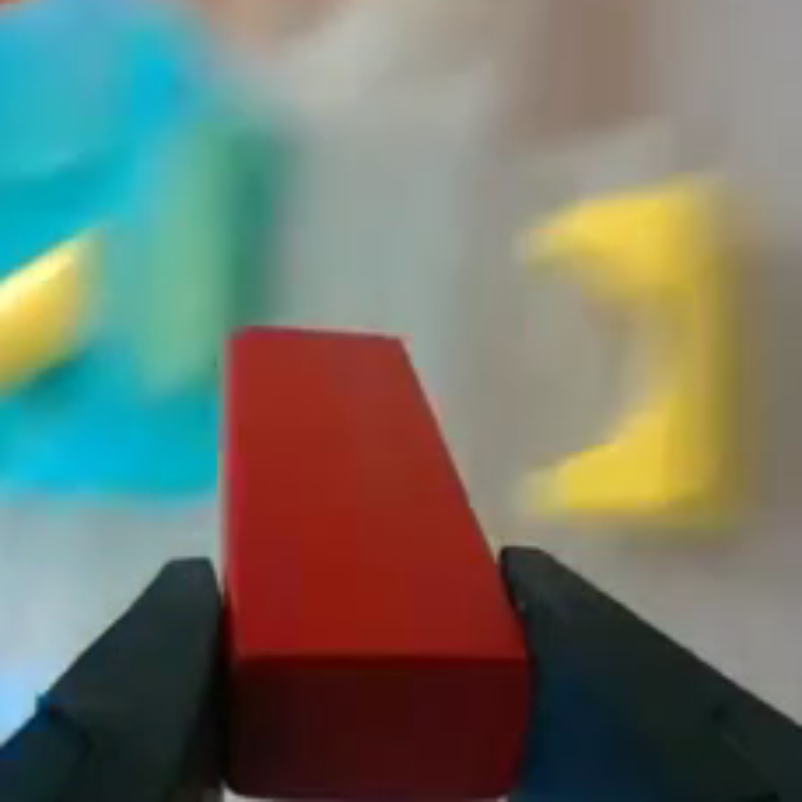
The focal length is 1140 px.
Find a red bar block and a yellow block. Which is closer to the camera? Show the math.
Red bar block: at (379, 670), depth ≈ 9.0 cm
Yellow block: at (632, 239), depth ≈ 21.1 cm
Compare the depths: 9.0 < 21.1
Closer to the camera: red bar block
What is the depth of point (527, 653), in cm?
9.0
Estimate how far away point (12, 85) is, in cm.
33.0
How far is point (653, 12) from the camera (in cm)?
25.1
